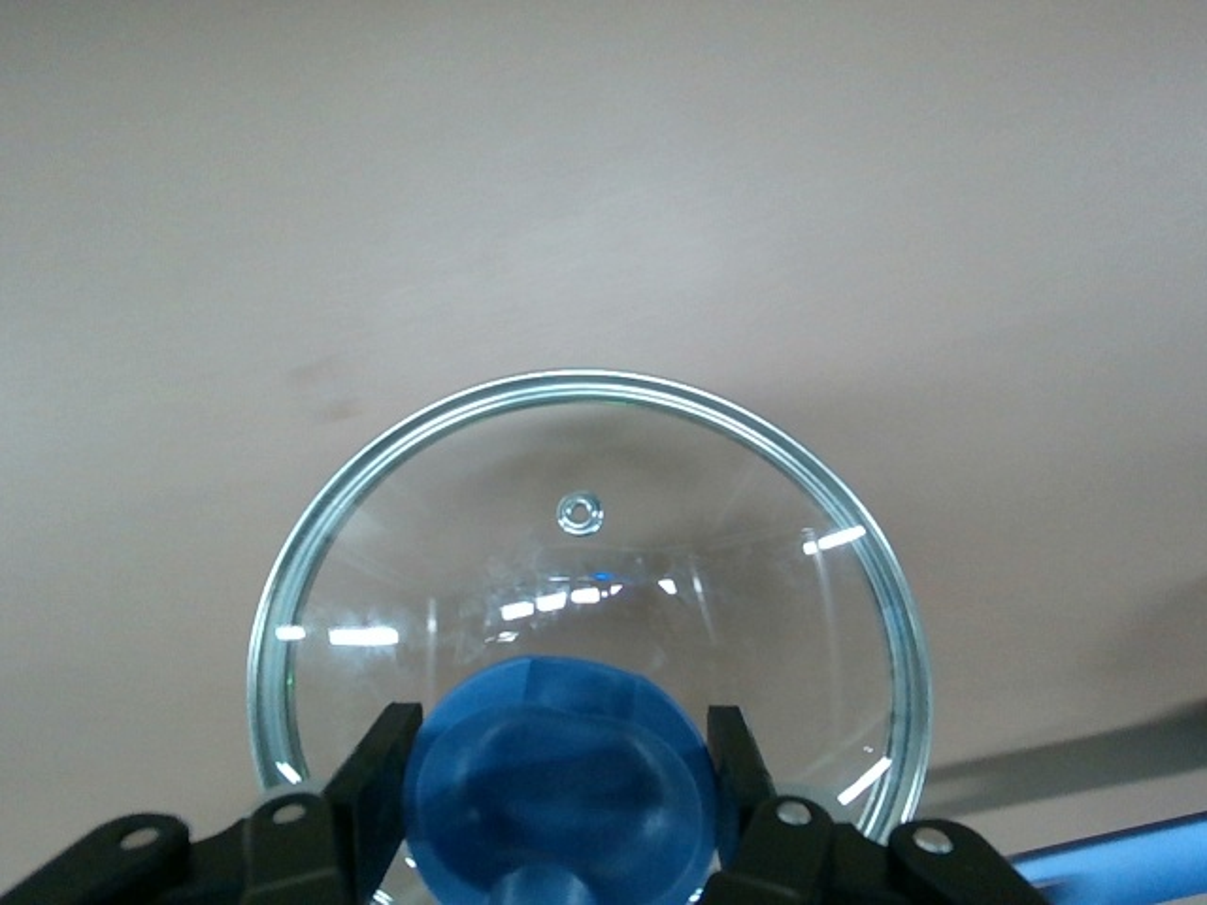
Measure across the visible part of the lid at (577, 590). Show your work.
Physical size ≈ 17.3 cm
Edges: (276, 564), (917, 620)
Size in the image = sqrt((917 - 276)^2 + (620 - 564)^2) = 643 px
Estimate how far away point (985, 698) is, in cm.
36.7
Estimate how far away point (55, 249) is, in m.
0.323
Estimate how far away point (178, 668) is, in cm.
35.7
